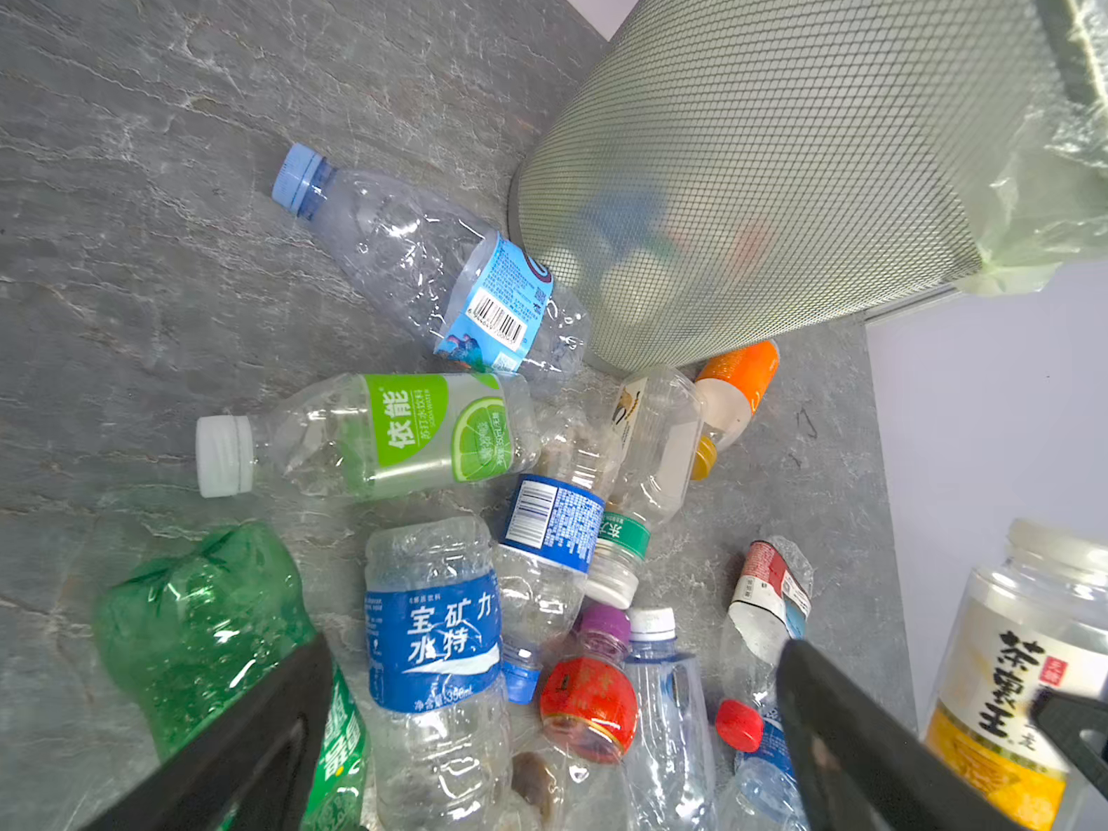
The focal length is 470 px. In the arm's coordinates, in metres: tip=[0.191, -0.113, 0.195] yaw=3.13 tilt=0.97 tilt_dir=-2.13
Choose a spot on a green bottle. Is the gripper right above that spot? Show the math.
Green bottle: pixel (203, 622)
Going straight down, the gripper lands at: (308, 614)
Offset right in the picture ≈ -0.048 m
Offset up in the picture ≈ 0.003 m
Picture right, in the arm's axes = (cos(yaw), sin(yaw)) = (cos(3.13), sin(3.13)) = (-1.000, 0.012)
Picture up, in the arm's axes = (-sin(yaw), cos(yaw)) = (-0.012, -1.000)
Move = offset right * picture right + offset up * picture up = -0.048 * (-1.000, 0.012) + 0.003 * (-0.012, -1.000) = (0.048, -0.004) m
Target = tip + move = (0.191, -0.113) + (0.048, -0.004) = (0.239, -0.117) m
Distance to move = sqrt(0.048^2 + (-0.004)^2) = 0.048 m
Lined up (within 0.02 m)? 0.048 >= 0.02, so no
